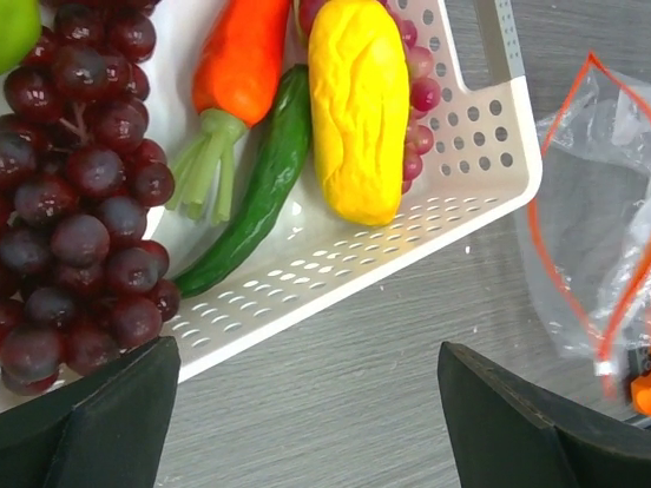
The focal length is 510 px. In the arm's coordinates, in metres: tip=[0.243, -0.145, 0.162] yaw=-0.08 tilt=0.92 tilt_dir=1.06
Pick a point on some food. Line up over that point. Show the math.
Food: at (236, 76)
Going straight down, the gripper lands at: (193, 307)
Gap right in the picture ≈ 0.017 m
Gap up in the picture ≈ 0.111 m
Picture right, in the arm's axes = (cos(yaw), sin(yaw)) = (cos(-0.08), sin(-0.08)) = (0.997, -0.080)
Picture up, in the arm's axes = (-sin(yaw), cos(yaw)) = (0.080, 0.997)
Move = gap right × picture right + gap up × picture up = 0.017 × (0.997, -0.080) + 0.111 × (0.080, 0.997) = (0.026, 0.109) m
Goal = tip + move = (0.243, -0.145) + (0.026, 0.109) = (0.269, -0.036) m
Length of the move = √(0.026² + 0.109²) = 0.112 m
Lined up before moving (within 0.02 m)? 0.112 ≥ 0.02, so no
